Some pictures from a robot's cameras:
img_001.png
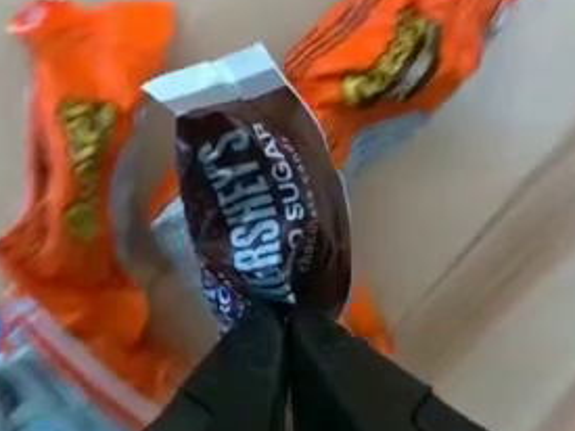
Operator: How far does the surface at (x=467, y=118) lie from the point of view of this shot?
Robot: 16.7 centimetres
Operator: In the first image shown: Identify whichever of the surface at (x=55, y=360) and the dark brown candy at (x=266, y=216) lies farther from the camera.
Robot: the surface at (x=55, y=360)
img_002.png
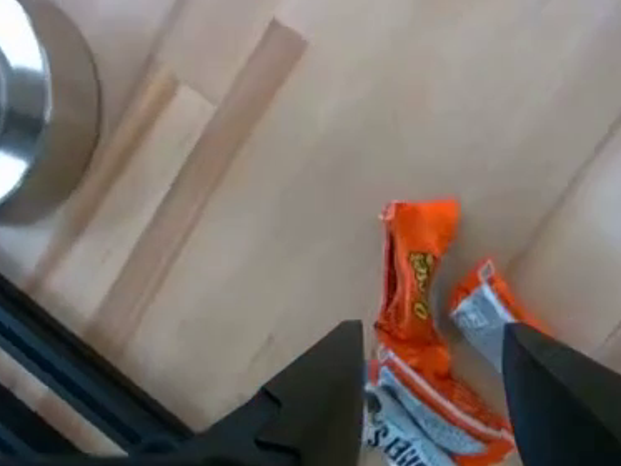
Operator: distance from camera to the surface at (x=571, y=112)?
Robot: 23.1 centimetres
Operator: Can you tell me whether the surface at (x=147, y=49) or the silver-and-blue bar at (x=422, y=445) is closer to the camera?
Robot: the silver-and-blue bar at (x=422, y=445)
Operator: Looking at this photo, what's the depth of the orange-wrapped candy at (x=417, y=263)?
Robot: 23.1 centimetres
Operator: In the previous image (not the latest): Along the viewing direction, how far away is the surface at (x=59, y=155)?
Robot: 14.0 centimetres
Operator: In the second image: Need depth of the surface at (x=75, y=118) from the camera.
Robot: 29.2 centimetres
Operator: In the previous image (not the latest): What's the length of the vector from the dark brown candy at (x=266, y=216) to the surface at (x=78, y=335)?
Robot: 6.8 centimetres
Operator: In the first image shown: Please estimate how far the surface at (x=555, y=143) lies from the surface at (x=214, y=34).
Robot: 8.6 centimetres
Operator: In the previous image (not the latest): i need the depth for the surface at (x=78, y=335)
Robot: 14.9 centimetres
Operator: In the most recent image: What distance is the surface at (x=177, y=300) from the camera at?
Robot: 29.8 centimetres
